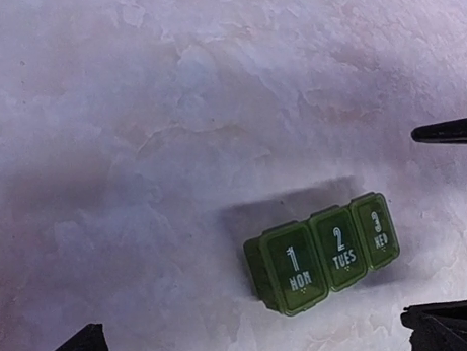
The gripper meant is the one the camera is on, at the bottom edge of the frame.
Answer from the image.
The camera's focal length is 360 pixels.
Operator: How much approach distance remains between the fingertips and the containers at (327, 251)? Give it in m.
Robot: 0.073 m
Operator: Which way, and how far, should the hand shift sideways to be centered on the containers? Give it in m.
Robot: right by 0.035 m
